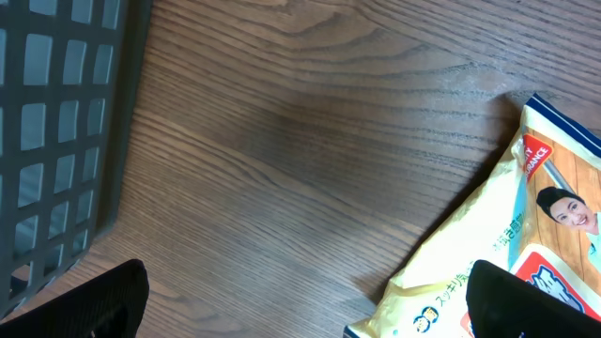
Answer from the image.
Operator: Relative to my fingertips, how far to the side is the snack bag near (522, 225)? Use a full sentence.
Robot: The side-to-side move that centers the gripper on the snack bag near (522, 225) is 13.6 cm right.
Operator: The snack bag near (522, 225): how far in front of the fingers, along the direction the hand points? Use a full sentence.
Robot: Looking down the gripper's axis, the fingertips are behind the snack bag near (522, 225) by 8.1 cm.
